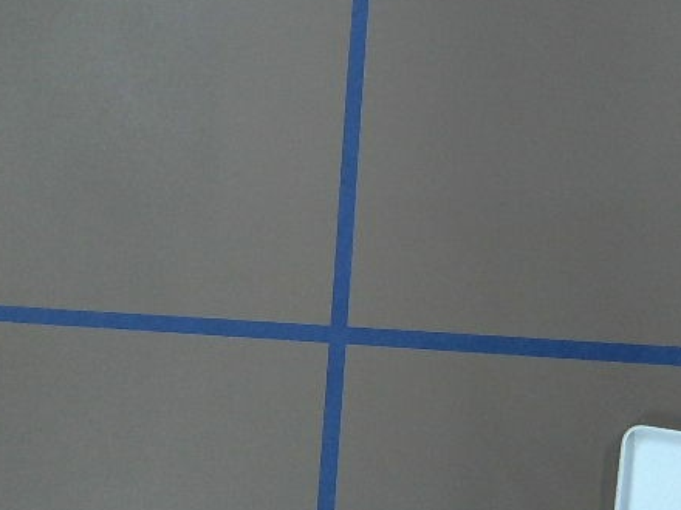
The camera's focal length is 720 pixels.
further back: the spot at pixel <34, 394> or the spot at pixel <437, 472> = spot at pixel <34, 394>
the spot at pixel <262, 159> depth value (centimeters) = 43.8
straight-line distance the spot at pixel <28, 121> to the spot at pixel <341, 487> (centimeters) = 30.6
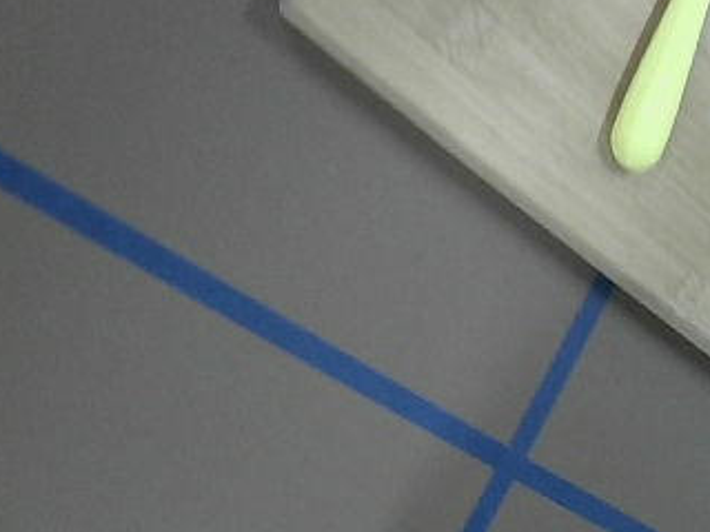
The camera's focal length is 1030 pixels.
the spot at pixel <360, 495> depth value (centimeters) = 37.9
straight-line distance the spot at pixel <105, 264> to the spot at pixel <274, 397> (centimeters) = 7.2
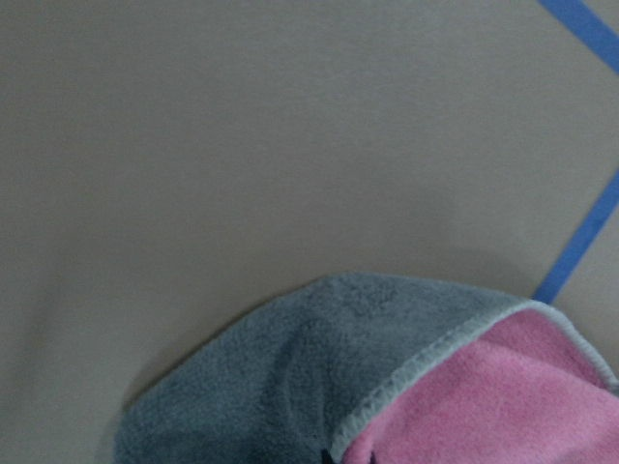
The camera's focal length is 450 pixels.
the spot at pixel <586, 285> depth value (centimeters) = 18.8
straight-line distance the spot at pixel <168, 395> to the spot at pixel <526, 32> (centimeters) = 17.8
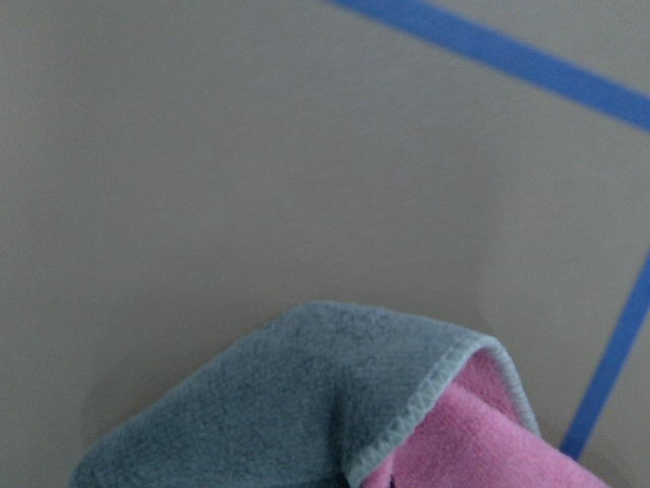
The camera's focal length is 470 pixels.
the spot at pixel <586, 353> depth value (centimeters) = 17.6
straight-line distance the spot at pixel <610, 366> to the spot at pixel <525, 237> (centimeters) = 6.5
